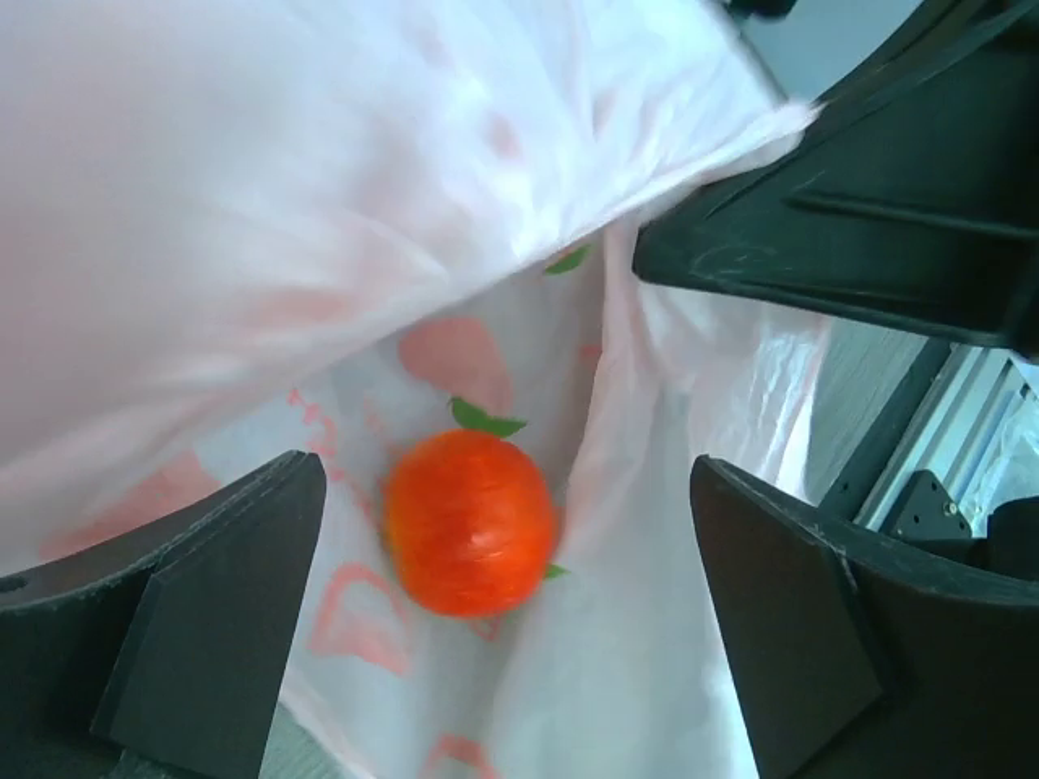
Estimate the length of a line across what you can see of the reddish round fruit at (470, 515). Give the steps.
Actual size ~ 7.5 cm
Edges: (470, 430), (470, 617)
Size in pixels = 617 - 430 = 187 px
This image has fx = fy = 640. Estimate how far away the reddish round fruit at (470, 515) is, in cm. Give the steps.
Distance from the camera = focal length * actual size / size in pixels = 640 * 7.5 / 187 = 25.7 cm
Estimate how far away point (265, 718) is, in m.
0.116
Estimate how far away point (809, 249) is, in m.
0.148
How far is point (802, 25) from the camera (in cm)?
55.4
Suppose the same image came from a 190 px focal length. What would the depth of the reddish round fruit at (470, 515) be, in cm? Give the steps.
Distance from the camera = focal length * actual size / size in pixels = 190 * 7.5 / 187 = 7.6 cm
